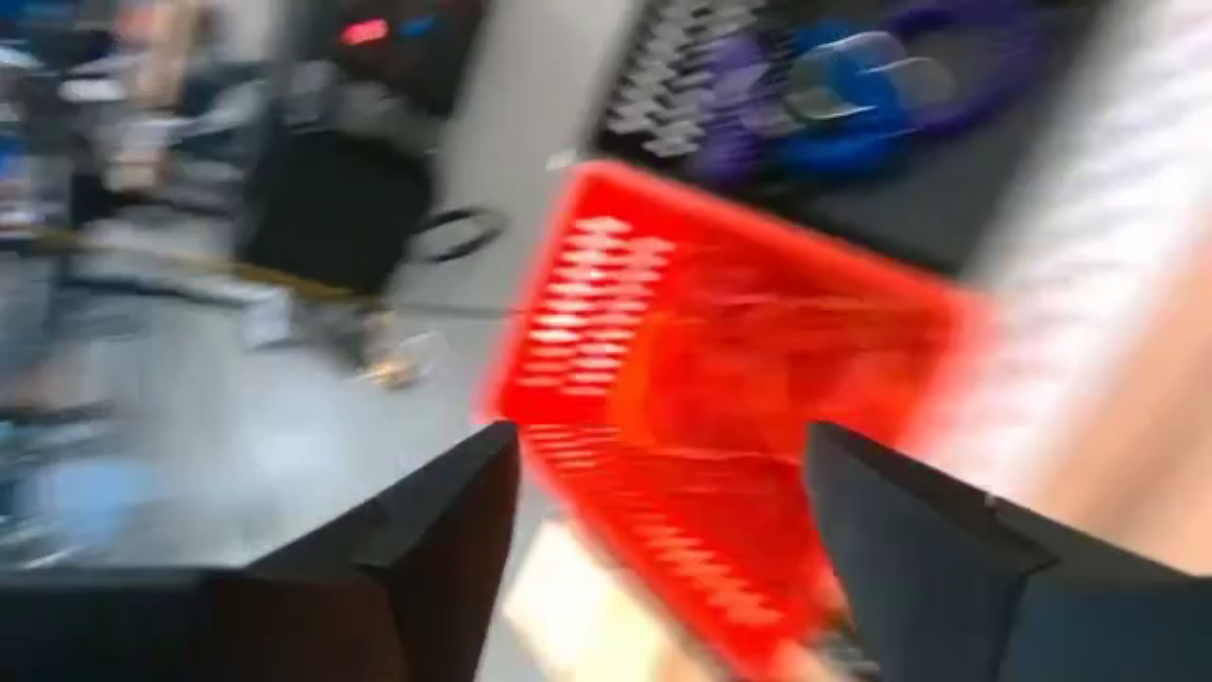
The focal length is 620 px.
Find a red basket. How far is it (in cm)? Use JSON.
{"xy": [737, 379], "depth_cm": 24.2}
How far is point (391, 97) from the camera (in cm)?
223.1
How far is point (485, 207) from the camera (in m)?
2.094
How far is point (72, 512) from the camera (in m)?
3.411
